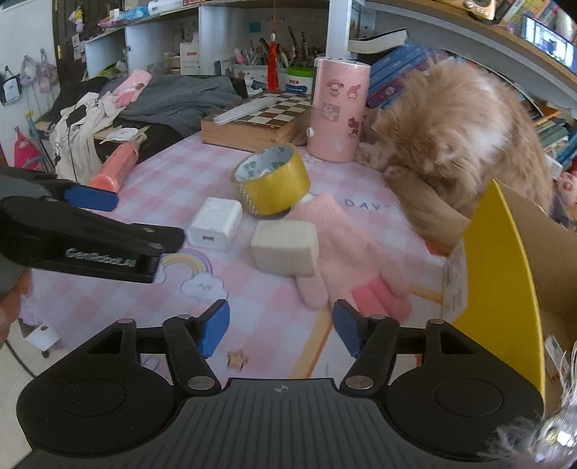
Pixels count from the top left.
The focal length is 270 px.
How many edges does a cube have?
A cube has twelve edges.
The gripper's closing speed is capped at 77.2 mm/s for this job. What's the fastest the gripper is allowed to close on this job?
77.2 mm/s
depth from camera for the pink glove at <346, 249>
Give it in inches. No need to be exact. Digits only.
9
How far away from the viewer does the yellow tape roll at <272, 180> sit (inches)? No need to be exact. Digits only.
10
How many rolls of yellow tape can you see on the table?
There is one roll of yellow tape.
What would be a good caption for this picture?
A gripper reaches over a cluttered pink tabletop with a fluffy animal at the back.
Camera distance of the yellow cardboard box at <505, 274> (inches)? No need to be exact. Digits only.
5
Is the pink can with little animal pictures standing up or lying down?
Standing upright
How far from the camera would you say the spot at <215, 224> is (inches)? No need to be exact. Digits only.
10
